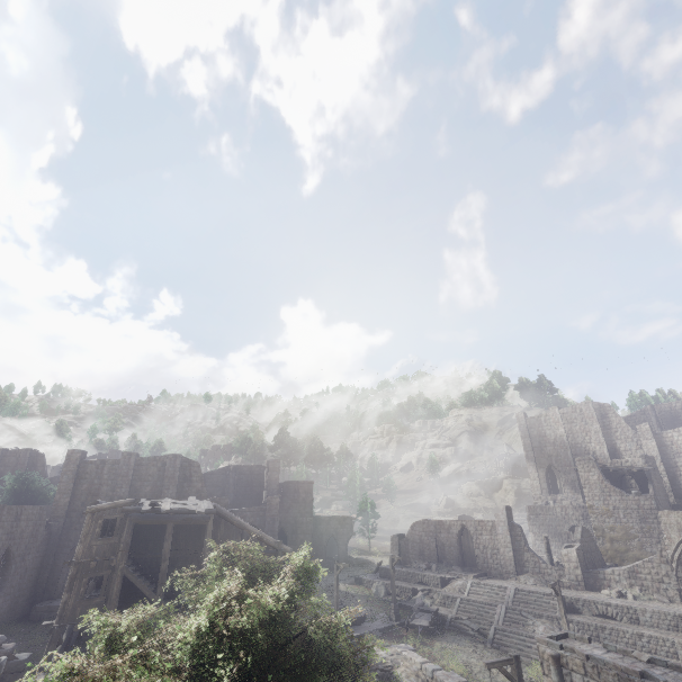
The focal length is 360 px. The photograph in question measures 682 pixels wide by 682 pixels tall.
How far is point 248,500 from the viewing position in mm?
44142

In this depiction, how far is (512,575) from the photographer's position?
33.7 metres

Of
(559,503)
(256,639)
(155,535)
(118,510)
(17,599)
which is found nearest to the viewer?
(256,639)

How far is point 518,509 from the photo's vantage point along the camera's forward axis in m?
68.2

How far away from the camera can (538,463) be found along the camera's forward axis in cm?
5312

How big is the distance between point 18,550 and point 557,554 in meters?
55.9

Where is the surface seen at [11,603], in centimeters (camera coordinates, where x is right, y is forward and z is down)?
(-2528, 2690, 2024)

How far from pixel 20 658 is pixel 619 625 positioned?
3499cm

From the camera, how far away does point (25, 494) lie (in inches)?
1717

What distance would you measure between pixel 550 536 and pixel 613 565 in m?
11.0

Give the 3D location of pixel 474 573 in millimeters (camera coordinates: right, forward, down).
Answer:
(13018, 35401, 22928)

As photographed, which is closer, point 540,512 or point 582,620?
point 582,620

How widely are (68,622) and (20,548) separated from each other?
14.8 metres

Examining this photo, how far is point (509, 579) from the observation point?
33.6m

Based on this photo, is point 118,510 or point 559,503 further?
point 559,503

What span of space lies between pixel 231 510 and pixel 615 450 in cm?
4746

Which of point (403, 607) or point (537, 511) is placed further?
point (537, 511)

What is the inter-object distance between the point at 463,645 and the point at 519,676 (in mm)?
16067

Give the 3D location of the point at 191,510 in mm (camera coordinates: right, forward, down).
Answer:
(-9170, 21762, 10443)

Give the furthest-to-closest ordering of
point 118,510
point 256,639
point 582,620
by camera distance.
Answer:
point 582,620 → point 118,510 → point 256,639

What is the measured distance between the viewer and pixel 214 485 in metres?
44.1

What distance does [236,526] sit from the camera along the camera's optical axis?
80.7ft

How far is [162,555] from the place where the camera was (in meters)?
20.7
